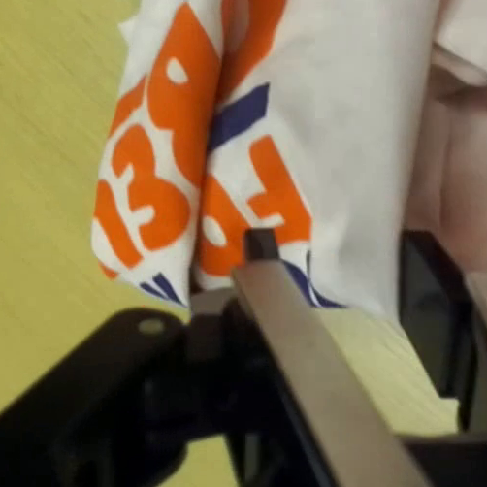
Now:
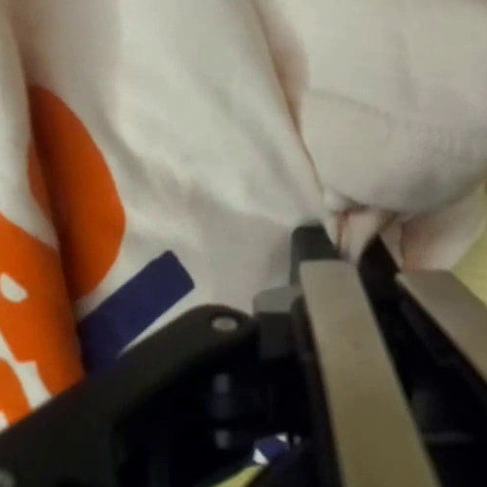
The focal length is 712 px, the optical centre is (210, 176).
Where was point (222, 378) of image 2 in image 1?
on the gripper
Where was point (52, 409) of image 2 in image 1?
on the gripper
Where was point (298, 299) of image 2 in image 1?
on the gripper
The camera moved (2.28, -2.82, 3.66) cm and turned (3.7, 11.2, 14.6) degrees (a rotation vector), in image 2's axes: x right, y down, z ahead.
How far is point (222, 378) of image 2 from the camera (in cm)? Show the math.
Same point in image 1: it moves with the camera, so can't triangulate
Estimated depth ≈ 11.4 cm
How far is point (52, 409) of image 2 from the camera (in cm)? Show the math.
Same point in image 1: it moves with the camera, so can't triangulate
Estimated depth ≈ 9.4 cm
